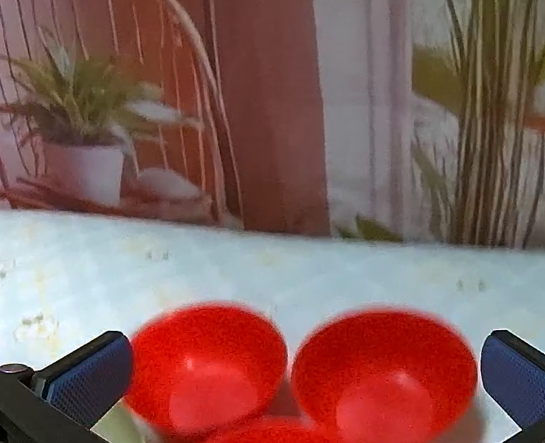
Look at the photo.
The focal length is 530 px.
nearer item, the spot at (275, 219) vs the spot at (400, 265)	The spot at (400, 265).
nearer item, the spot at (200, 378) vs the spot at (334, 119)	The spot at (200, 378).
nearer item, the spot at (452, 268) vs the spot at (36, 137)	The spot at (452, 268).
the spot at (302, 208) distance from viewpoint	630 mm.
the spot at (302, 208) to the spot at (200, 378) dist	286 mm.
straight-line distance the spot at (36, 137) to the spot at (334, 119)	439 mm.
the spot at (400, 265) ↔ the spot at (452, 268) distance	50 mm.
